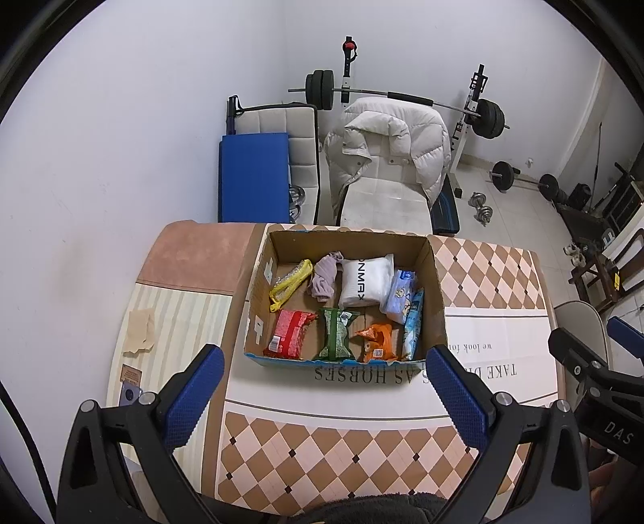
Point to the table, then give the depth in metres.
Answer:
(342, 443), 0.383 metres

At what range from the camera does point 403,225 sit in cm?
103.8

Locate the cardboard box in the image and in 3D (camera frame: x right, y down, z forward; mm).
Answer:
(346, 361), at (34, 133, 355)

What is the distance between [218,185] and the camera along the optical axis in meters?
0.971

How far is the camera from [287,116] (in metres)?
0.913

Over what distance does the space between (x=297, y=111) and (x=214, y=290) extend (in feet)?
2.716

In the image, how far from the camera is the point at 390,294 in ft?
1.559

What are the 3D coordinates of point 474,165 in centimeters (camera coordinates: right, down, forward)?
(155.1, -110.9, 202.0)

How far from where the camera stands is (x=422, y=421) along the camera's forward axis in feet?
1.306

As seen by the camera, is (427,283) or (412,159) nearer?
(427,283)

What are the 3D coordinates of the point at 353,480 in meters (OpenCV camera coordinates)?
(0.056, 0.391, 0.342)

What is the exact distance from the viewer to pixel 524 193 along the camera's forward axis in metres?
1.860

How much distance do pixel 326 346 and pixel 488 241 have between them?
1.669 m

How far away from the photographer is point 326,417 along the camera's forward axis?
1.353 feet

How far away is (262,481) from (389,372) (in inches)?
13.44

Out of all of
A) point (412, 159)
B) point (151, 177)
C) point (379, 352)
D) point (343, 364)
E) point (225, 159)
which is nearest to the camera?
point (343, 364)

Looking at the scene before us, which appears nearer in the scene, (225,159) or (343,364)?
(343,364)

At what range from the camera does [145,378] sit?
1.418 feet

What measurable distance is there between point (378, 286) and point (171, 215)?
687 millimetres
